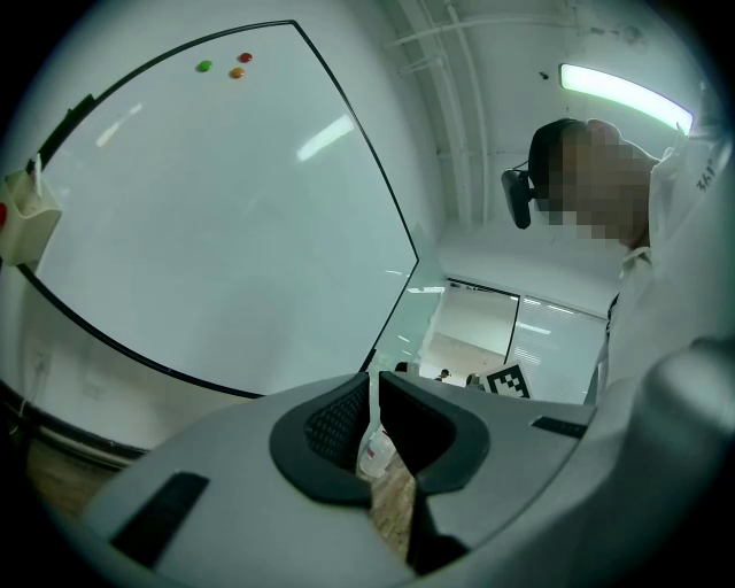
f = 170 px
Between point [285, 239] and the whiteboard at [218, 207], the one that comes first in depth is the whiteboard at [218, 207].
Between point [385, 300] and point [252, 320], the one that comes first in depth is point [252, 320].
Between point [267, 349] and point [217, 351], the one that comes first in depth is point [217, 351].
